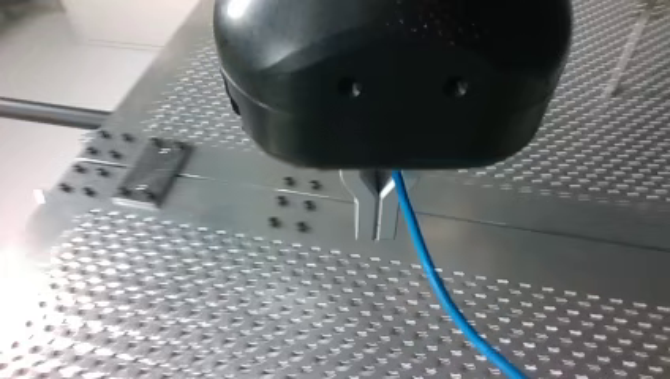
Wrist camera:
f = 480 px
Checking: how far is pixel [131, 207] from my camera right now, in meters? 0.517m
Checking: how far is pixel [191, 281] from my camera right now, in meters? 0.455m
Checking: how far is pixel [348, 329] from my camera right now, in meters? 0.420m
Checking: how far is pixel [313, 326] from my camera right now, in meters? 0.426m
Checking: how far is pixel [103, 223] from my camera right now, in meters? 0.503m
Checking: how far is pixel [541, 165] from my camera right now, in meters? 0.550m
